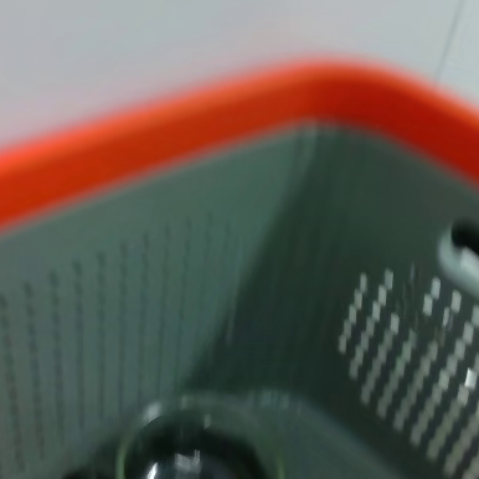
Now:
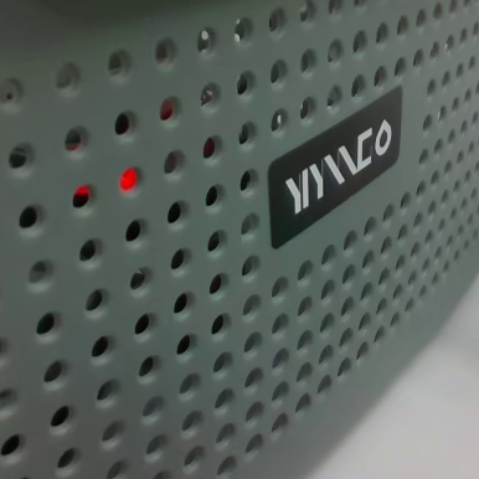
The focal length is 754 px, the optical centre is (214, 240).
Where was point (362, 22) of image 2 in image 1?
out of view
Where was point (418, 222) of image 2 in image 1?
out of view
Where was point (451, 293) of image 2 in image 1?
out of view
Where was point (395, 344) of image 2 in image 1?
out of view
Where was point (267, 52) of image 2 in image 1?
out of view
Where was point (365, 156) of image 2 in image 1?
out of view
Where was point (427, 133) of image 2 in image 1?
out of view
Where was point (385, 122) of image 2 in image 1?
out of view
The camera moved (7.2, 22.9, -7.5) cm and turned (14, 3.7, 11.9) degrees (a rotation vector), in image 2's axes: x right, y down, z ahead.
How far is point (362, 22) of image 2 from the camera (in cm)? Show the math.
In image 1: out of view, so can't triangulate
Estimated depth ≈ 17.2 cm
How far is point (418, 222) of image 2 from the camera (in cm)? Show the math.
In image 1: out of view, so can't triangulate
Estimated depth ≈ 23.4 cm
